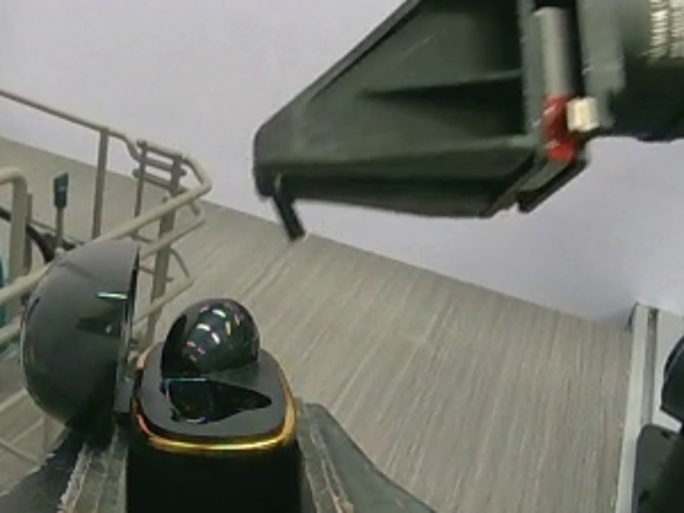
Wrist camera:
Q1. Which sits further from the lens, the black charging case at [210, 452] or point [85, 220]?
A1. point [85, 220]

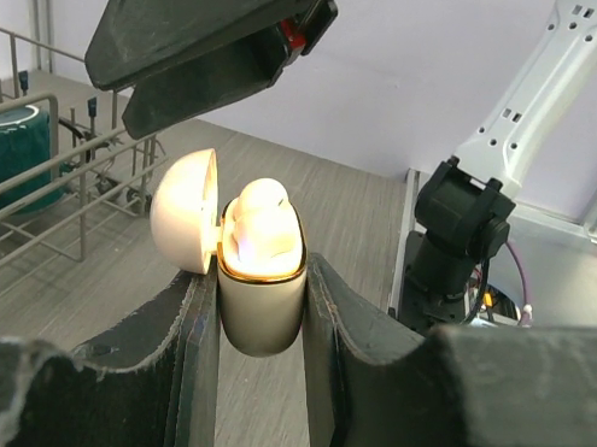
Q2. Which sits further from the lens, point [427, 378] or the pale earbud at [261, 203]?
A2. pale earbud at [261, 203]

